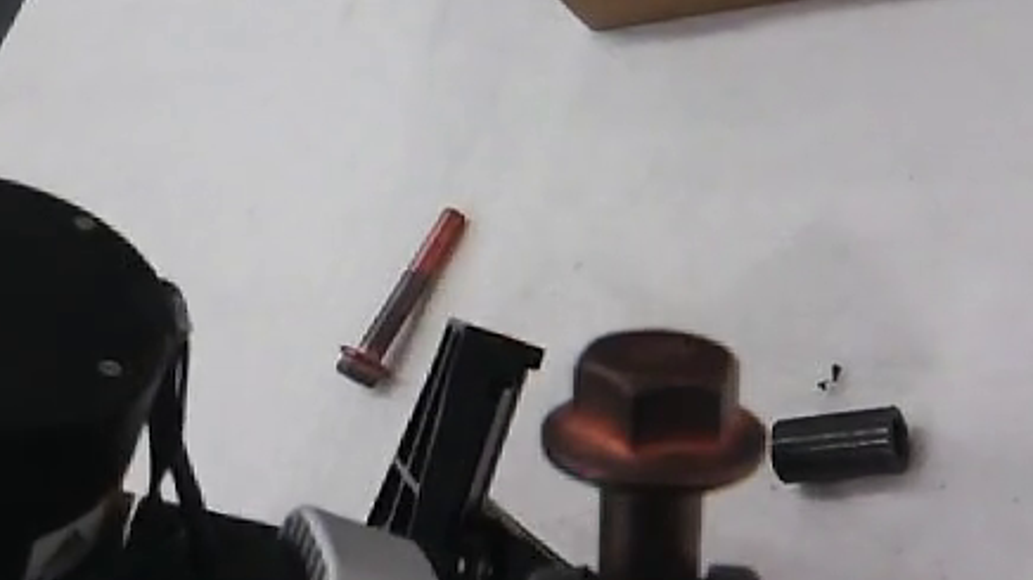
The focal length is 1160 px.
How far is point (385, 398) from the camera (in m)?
0.41
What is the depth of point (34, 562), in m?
0.18
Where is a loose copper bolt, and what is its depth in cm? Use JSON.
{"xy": [401, 297], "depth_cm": 41.4}
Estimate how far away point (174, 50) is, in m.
0.59
